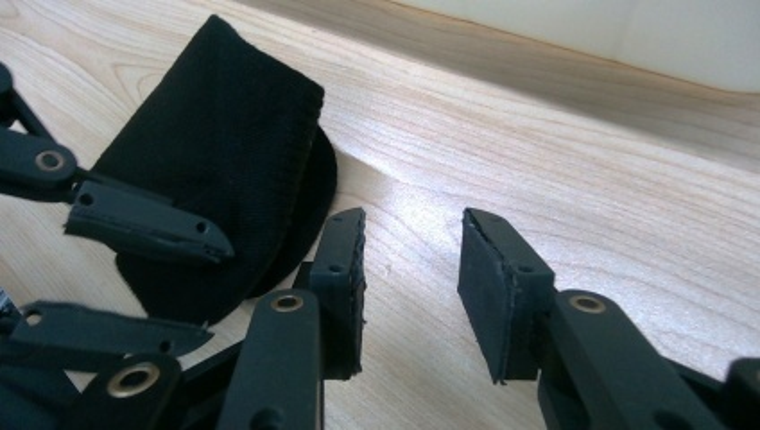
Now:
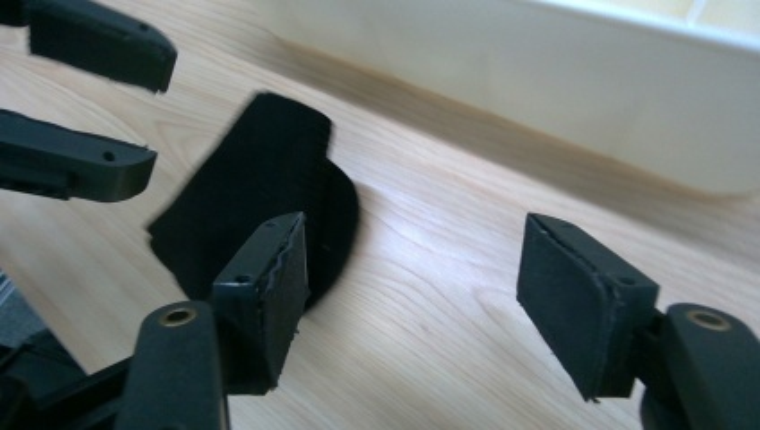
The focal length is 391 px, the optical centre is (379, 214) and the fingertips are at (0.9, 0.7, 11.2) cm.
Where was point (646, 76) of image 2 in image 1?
out of view
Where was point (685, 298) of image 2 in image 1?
[700, 221]
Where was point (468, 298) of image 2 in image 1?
[439, 232]
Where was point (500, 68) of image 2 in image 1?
out of view
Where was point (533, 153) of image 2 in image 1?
[522, 65]
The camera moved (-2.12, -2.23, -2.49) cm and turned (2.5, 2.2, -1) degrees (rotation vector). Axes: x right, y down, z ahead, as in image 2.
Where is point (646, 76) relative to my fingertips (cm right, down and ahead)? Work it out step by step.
In image 1: out of view, so can't triangulate
Depth by eye ≈ 11.6 cm
Right of the camera = (x - centre x) * depth / focal length = (646 - 379) * 11.6 / 391 = 7.9 cm
Down from the camera = (y - centre y) * depth / focal length = (76 - 214) * 11.6 / 391 = -4.1 cm
From the fingertips = (right, down, depth) - fingertips = (7.9, -4.1, 11.6) - (0.9, 0.7, 11.2) = (7.0, -4.8, 0.4) cm
If I closed now, would that point be between the fingertips? no
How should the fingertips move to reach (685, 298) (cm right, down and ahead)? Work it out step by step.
In image 1: (700, 221)
Lens distortion: small
With the camera's turn undone = (700, 221) rotated by (-2.5, -2.2, 1) degrees = (676, 243)
Disparity in y = 243 - 298 = -55 px
Pixels from centre = 243 - 214 = 29 px
Depth = (focal length * move down - pixels from centre * move ahead) / disparity = (391 * (-2.23) - 29 * (-2.49)) / (-55) = (-871.93 - (-72.21)) / (-55) = -799.72 / (-55) = 14.5 cm
Right of the camera ≈ 11.5 cm
Down from the camera ≈ 3.1 cm
From the fingertips = (right, down, depth) - fingertips = (11.5, 3.1, 14.5) - (0.9, 0.7, 11.2) = (10.6, 2.4, 3.3) cm
If I closed now, would that point be between the fingertips? no
